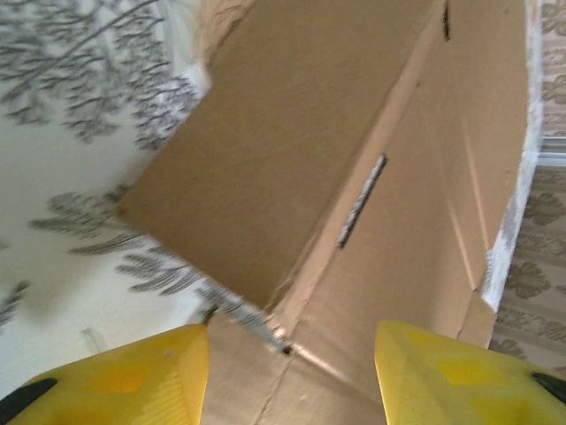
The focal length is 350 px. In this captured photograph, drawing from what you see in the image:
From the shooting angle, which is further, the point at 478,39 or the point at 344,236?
the point at 478,39

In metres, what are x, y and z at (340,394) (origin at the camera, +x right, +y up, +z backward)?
(0.030, -0.100, -0.188)

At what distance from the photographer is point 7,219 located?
0.070 metres

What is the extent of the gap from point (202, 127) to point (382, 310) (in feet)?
0.539

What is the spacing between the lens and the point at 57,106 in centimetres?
7.3

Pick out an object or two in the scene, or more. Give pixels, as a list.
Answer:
- paper box (292, 159)

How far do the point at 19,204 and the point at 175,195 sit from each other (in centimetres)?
3.4

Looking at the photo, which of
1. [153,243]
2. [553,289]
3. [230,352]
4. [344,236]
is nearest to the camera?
[153,243]

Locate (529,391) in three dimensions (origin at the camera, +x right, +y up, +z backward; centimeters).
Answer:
(4.1, -3.0, -5.8)

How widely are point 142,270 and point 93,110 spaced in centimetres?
4.2

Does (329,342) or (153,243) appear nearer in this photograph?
(153,243)

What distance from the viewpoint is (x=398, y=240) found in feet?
0.697

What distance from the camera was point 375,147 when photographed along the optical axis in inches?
6.70

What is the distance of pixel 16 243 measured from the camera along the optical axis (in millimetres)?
72

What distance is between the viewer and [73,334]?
0.083 metres

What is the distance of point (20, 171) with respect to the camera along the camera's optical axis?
2.76 inches

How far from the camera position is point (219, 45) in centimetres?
10.0

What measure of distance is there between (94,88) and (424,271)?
0.804 feet
